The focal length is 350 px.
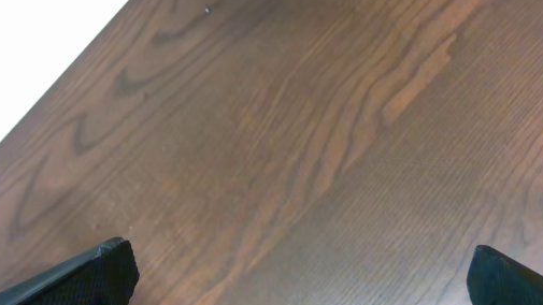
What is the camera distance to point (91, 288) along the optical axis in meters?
0.08

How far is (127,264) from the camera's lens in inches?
3.93

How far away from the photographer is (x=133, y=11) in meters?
0.46

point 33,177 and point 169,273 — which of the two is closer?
point 169,273

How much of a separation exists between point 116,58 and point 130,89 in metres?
0.05

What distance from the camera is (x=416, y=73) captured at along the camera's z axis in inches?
14.43

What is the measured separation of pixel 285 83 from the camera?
15.89 inches

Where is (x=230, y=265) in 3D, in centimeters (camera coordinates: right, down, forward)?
(-4.5, 12.8, 40.0)

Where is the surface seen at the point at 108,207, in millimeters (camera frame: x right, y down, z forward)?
(-201, 68, 447)

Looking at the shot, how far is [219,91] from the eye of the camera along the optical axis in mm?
423

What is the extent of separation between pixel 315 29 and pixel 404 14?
101 mm

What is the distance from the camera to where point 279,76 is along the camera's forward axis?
0.41 metres

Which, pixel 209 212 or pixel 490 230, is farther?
pixel 209 212

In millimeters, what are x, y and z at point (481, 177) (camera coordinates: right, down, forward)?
(215, 26, 341)

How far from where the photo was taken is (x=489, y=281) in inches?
3.16

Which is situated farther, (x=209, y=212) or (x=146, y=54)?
(x=146, y=54)

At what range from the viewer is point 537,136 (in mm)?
331

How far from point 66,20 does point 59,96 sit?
10.7 cm

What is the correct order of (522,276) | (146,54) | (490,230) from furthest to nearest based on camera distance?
(146,54) > (490,230) > (522,276)

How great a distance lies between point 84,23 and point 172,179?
8.90 inches

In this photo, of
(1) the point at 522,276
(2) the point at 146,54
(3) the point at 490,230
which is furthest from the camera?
(2) the point at 146,54

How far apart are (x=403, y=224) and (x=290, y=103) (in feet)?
0.59

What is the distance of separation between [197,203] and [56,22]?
26.5cm
